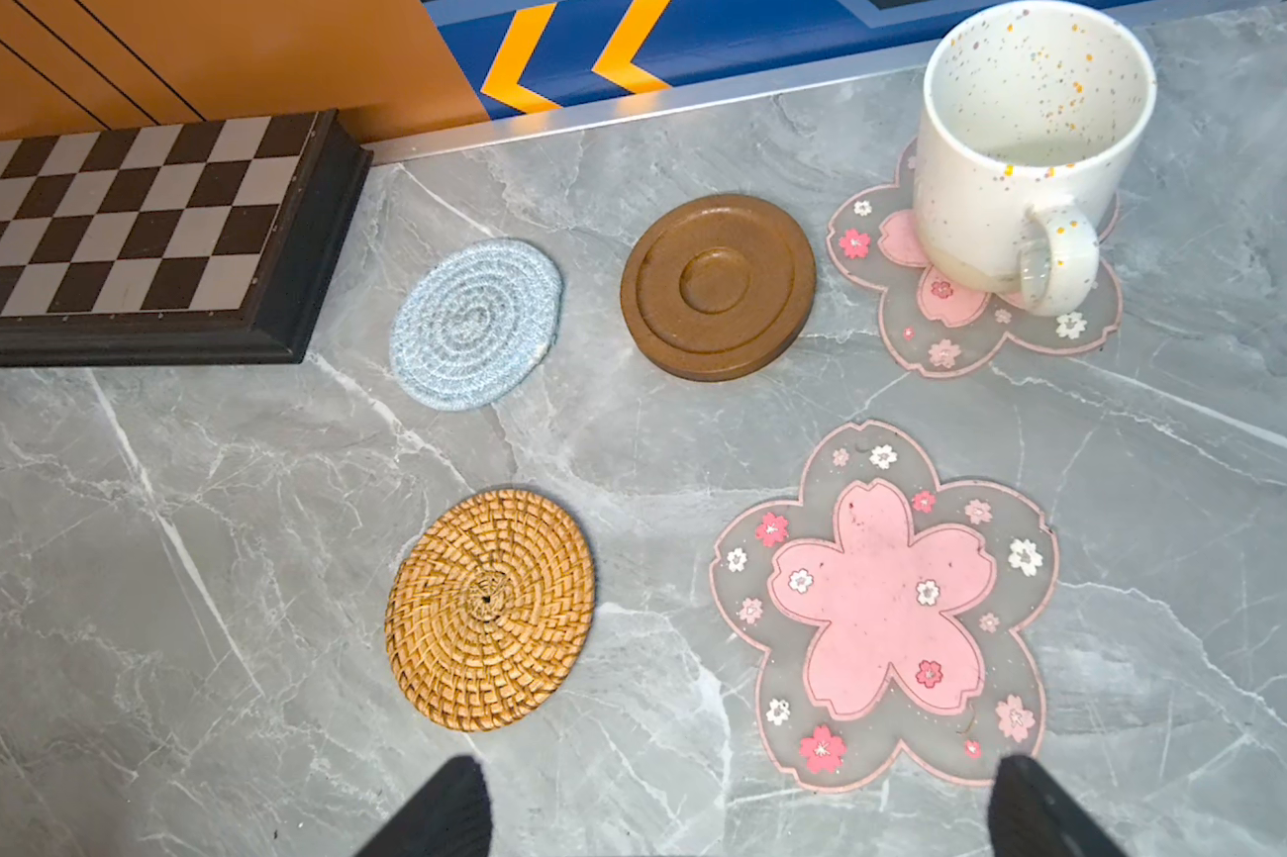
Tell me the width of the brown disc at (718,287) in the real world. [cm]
10.9 centimetres, roughly.
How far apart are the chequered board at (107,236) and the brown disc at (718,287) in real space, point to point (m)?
About 0.401 metres.
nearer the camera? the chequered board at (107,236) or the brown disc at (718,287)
That's the brown disc.
